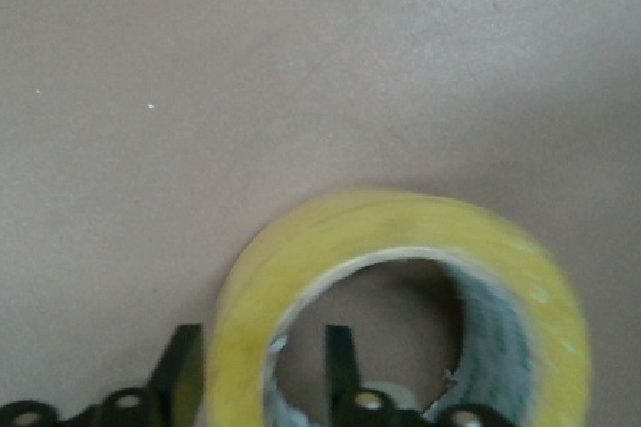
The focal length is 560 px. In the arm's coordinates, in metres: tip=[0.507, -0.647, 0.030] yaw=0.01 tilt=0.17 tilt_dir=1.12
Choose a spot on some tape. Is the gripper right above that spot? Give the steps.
Tape: pixel (523, 364)
Where the gripper would land: (261, 379)
Gap right in the picture ≈ 0.080 m
Gap up in the picture ≈ 0.001 m
Picture right, in the arm's axes = (cos(yaw), sin(yaw)) = (cos(0.01), sin(0.01)) = (1.000, 0.010)
Picture up, in the arm's axes = (-sin(yaw), cos(yaw)) = (-0.010, 1.000)
Move = gap right × picture right + gap up × picture up = 0.080 × (1.000, 0.010) + 0.001 × (-0.010, 1.000) = (0.080, 0.002) m
Goal = tip + move = (0.507, -0.647) + (0.080, 0.002) = (0.587, -0.645) m
Distance to move = √(0.080² + 0.002²) = 0.080 m
Lined up (within 0.02 m)? 0.080 ≥ 0.02, so no
